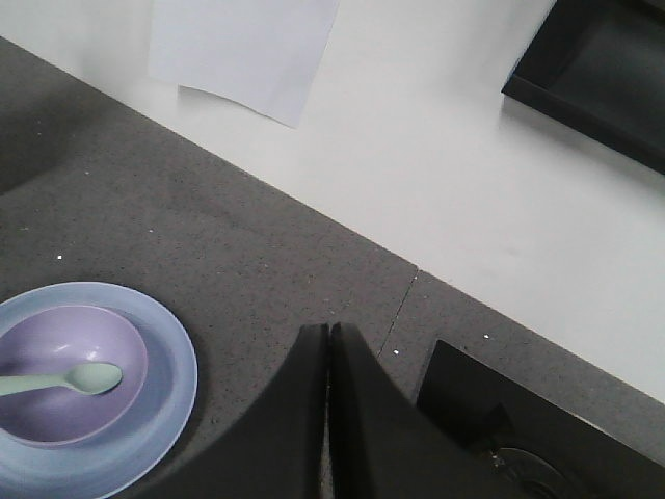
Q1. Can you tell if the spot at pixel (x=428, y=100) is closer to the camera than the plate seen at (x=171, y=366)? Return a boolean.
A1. False

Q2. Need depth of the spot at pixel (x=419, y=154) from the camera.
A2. Approx. 25.8 inches

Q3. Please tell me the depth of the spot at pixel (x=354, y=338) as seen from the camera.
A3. Approx. 4.4 inches

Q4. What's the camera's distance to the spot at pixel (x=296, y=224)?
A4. Approx. 29.5 inches

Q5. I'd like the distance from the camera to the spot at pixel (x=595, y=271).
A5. Approx. 25.7 inches

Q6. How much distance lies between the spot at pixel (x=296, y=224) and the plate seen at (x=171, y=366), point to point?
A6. Approx. 11.5 inches

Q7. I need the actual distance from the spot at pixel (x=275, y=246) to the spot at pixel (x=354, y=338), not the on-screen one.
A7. Approx. 23.5 inches

